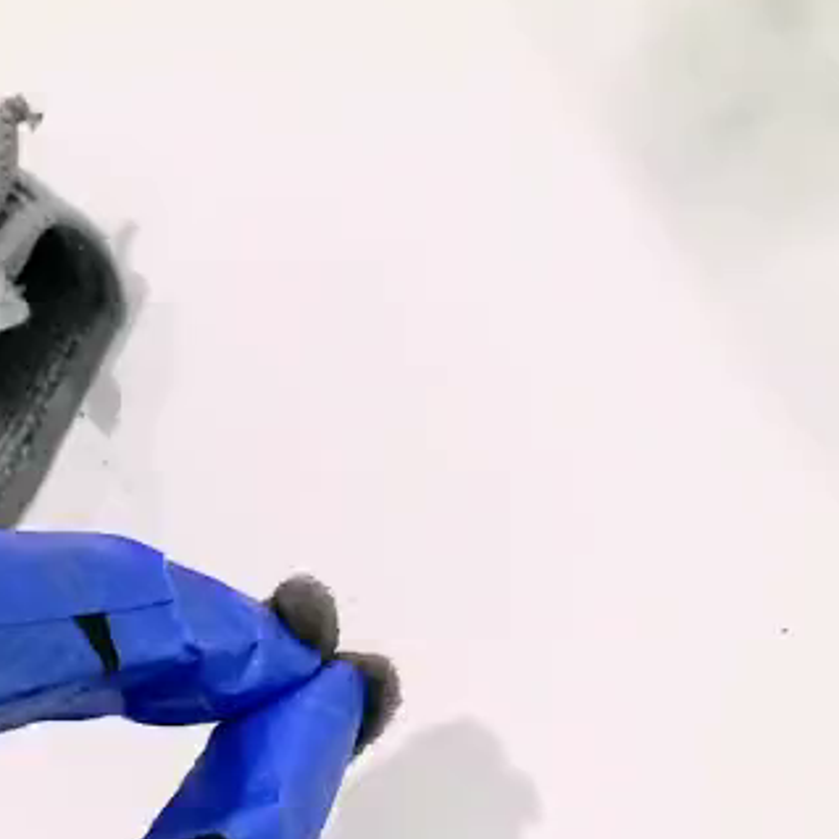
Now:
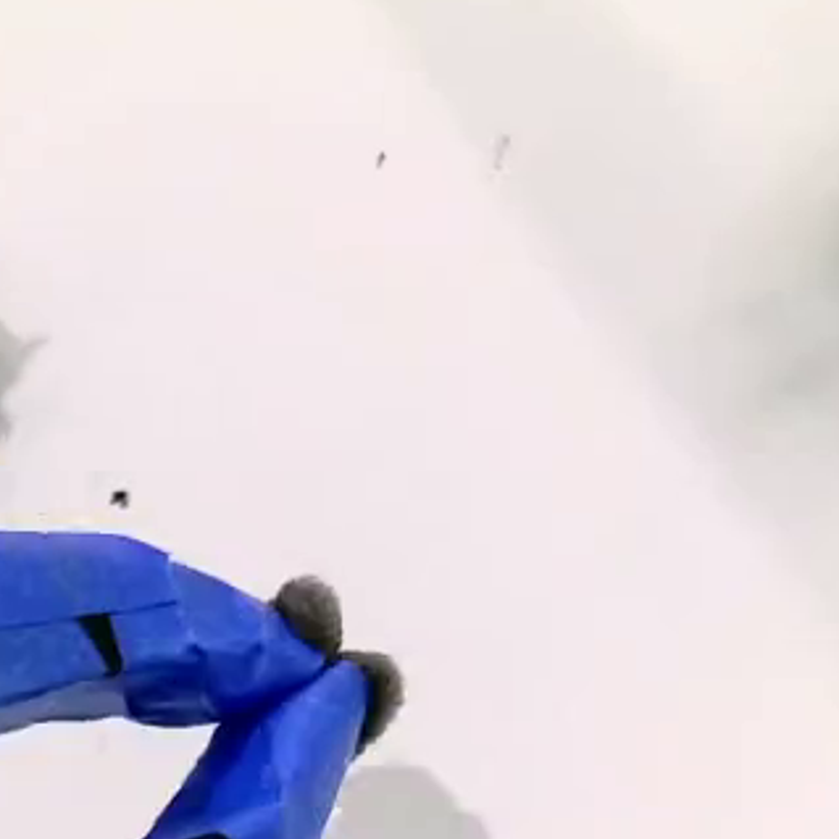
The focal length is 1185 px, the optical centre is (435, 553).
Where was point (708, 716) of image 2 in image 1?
[654, 446]
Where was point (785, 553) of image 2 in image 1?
[724, 293]
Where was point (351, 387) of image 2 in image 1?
[315, 134]
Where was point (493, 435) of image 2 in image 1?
[454, 181]
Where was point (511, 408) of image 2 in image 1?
[471, 153]
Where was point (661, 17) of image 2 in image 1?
out of view
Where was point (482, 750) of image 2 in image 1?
[460, 484]
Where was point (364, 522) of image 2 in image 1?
[339, 273]
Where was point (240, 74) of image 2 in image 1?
out of view
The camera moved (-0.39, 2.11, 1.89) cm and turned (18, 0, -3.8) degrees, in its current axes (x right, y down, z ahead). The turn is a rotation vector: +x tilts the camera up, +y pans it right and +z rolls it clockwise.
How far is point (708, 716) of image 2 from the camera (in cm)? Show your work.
Same point in image 1: (654, 446)
Lens distortion: small
Without the rotation = (654, 446) rotated by (-18, 0, 3.8) degrees = (653, 838)
Disparity in y = 838 - 716 = 122 px
Pixels from centre = 838 - 553 = 285 px
Depth = (focal length * move down - pixels from centre * move ahead) / disparity = (1185 * 2.11 - 285 * 1.89) / 122 = (2500.35 - 538.65) / 122 = 1961.7 / 122 = 16.1 cm
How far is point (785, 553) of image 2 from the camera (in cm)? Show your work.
Same point in image 1: (724, 293)
Lens distortion: small
Without the rotation = (724, 293) rotated by (-18, 0, 3.8) degrees = (723, 689)
Disparity in y = 689 - 553 = 136 px
Pixels from centre = 689 - 553 = 136 px
Depth = (focal length * move down - pixels from centre * move ahead) / disparity = (1185 * 2.11 - 136 * 1.89) / 136 = (2500.35 - 257.04) / 136 = 2243.31 / 136 = 16.5 cm
